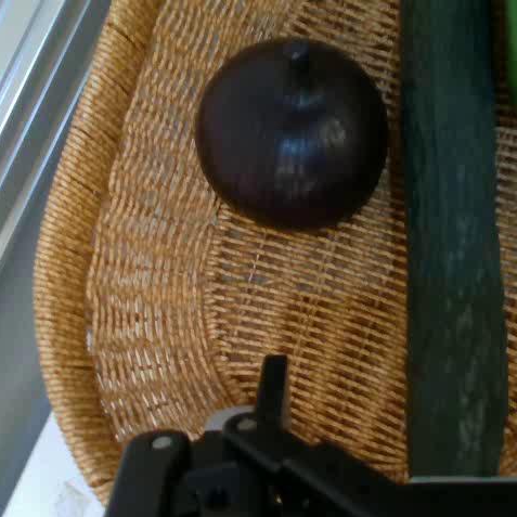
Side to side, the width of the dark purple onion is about 7.9 cm.
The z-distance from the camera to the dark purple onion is 24.9 cm.
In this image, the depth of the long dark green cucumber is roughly 24.1 cm.
